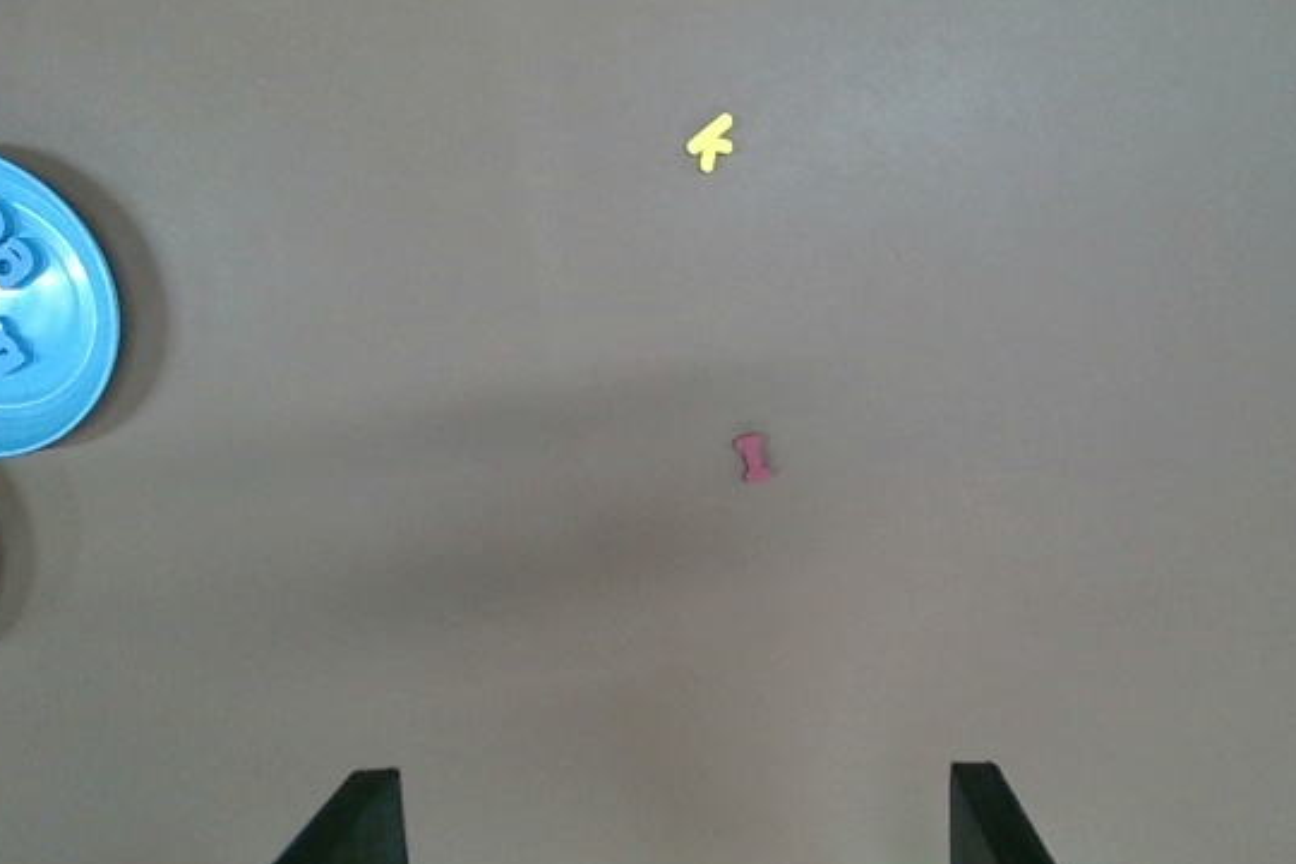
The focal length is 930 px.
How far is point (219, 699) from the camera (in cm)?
67.3
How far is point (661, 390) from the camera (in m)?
0.616
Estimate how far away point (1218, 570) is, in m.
0.641
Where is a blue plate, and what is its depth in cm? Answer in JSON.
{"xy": [61, 378], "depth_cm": 61.4}
